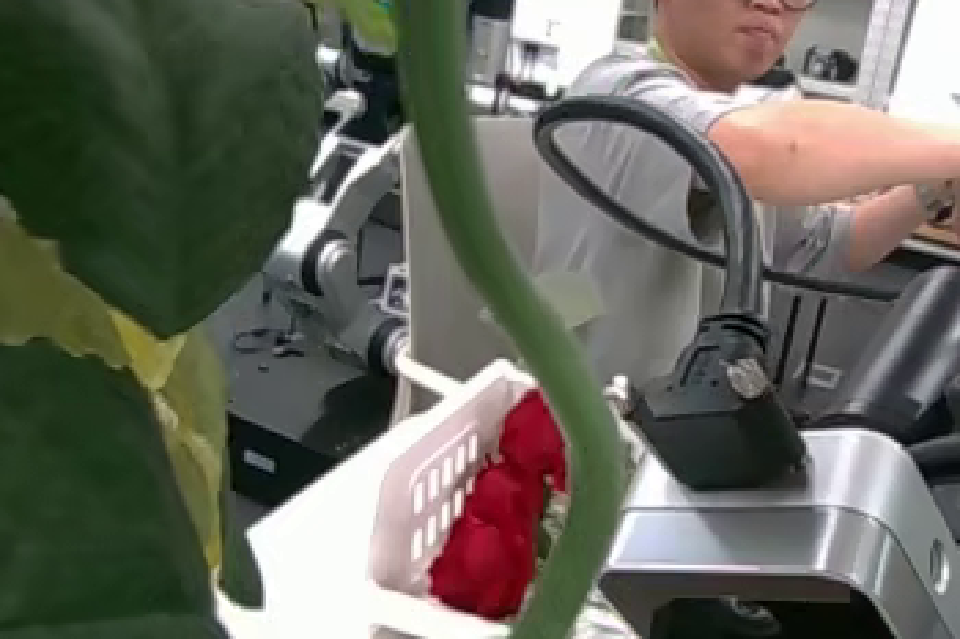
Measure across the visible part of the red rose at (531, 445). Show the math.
True span ≈ 6.9 cm
Edge pixels: (514, 407), (549, 484)
Apparent span = √((549 - 514)² + (484 - 407)²) = 85 px
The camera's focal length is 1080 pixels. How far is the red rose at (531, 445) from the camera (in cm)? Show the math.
Distance from the camera = focal length × true span / apparent span = 1080 × 6.9 / 85 = 87.7 cm
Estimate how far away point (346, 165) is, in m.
2.315
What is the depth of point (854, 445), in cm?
14.2
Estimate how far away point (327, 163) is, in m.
2.330
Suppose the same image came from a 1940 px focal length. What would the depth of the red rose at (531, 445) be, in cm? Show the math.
Distance from the camera = focal length × true span / apparent span = 1940 × 6.9 / 85 = 157.5 cm
